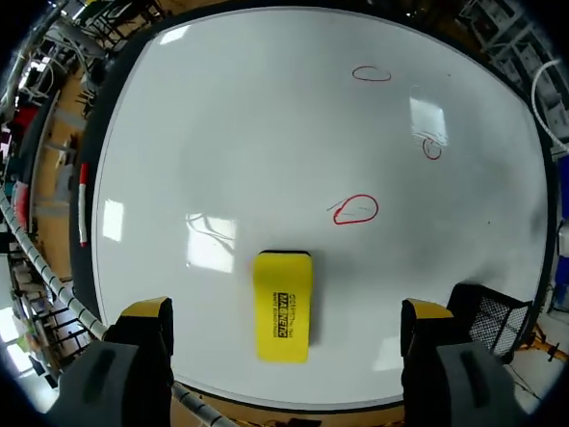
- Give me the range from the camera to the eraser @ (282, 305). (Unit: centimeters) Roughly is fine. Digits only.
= 16
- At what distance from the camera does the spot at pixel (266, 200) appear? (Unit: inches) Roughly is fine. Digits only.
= 7
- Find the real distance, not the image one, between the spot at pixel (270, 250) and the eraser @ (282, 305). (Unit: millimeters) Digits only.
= 53
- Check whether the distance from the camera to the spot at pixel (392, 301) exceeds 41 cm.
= No
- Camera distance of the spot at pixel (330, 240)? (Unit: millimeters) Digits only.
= 183
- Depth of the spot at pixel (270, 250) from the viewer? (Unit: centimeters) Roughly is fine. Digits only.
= 19
